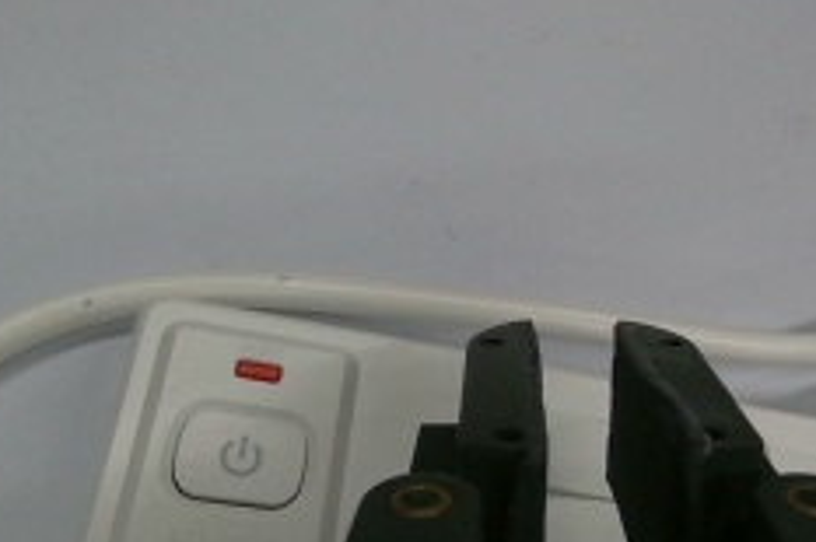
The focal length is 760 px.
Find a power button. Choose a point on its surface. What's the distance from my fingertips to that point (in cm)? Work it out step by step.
Where the fingertips would meet: at (586, 432), depth ~ 11.4 cm
Power button: at (239, 449), depth ~ 11.0 cm
Forward = object depth - fingertip depth = 11.0 - 11.4 = -0.4 cm
Right of the fingertips ~ -5.0 cm
Down from the fingertips ~ 0.2 cm
Distance = sqrt(forward**2 + right**2 + down**2) = sqrt((-0.4)**2 + (-5.0)**2 + 0.2**2) = 5.0 cm
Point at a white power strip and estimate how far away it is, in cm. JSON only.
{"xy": [278, 407], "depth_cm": 11.4}
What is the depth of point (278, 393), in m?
0.12
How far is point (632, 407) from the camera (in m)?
0.09
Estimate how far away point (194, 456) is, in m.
0.11
